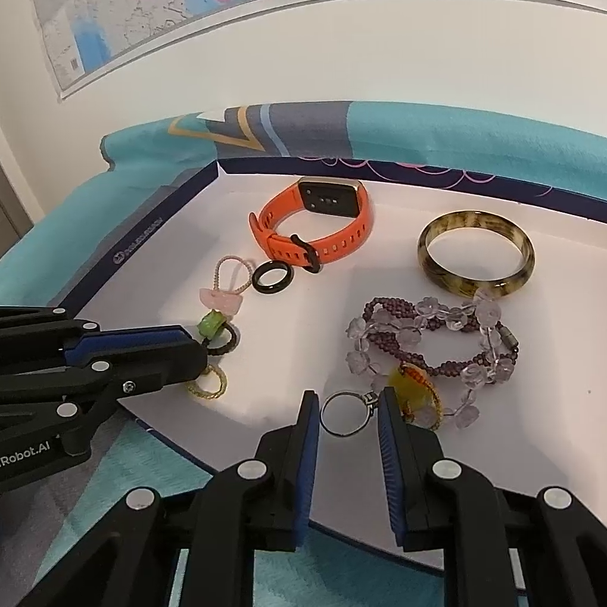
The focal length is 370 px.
The orange watch at 318,195: how wide? Reply in plain English. From the image, the width of the orange watch at 318,195 is estimated at 6.6 cm.
Camera-to-orange watch at 318,195 range? Reply in plain English. Along the camera's viewing axis, the orange watch at 318,195 is 21.5 cm out.
